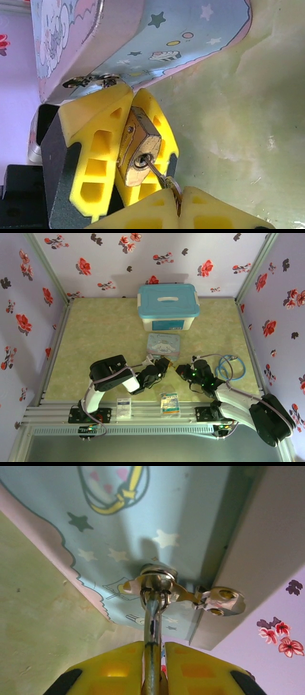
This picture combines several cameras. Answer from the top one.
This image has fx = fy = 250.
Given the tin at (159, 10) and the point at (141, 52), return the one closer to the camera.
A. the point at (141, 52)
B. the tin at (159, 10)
B
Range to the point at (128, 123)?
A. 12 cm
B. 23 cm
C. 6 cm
A
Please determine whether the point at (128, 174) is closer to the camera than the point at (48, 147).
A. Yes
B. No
A
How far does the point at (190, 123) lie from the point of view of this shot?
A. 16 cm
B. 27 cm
A
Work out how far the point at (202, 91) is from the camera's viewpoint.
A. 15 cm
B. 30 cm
A
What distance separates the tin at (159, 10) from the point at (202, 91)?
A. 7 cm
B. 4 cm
A
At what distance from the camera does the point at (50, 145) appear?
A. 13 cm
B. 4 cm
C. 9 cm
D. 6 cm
A
